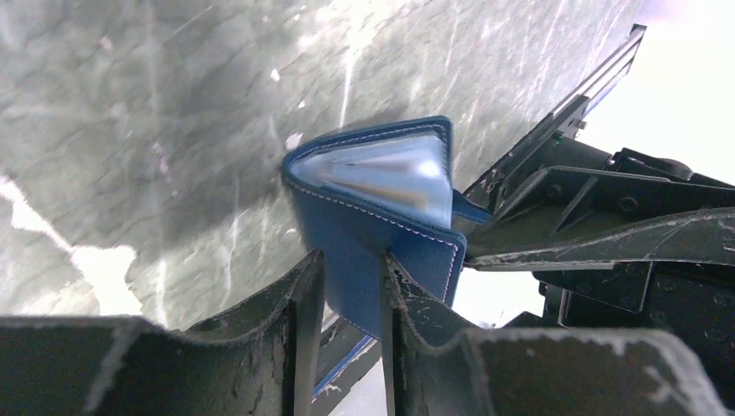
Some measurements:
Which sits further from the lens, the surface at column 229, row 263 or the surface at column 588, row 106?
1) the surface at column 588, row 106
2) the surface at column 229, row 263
1
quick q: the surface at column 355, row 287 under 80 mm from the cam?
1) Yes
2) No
2
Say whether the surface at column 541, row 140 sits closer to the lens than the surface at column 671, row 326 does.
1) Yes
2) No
2
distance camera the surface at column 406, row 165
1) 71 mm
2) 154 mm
2
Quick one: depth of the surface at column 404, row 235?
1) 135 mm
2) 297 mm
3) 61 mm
1
